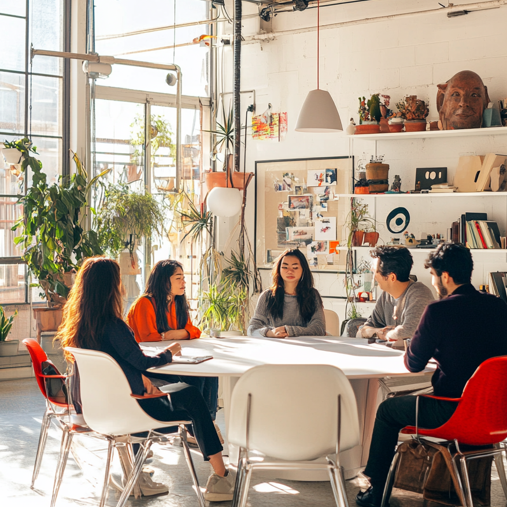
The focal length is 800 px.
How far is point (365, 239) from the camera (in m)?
7.008
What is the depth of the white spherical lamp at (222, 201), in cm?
732.4
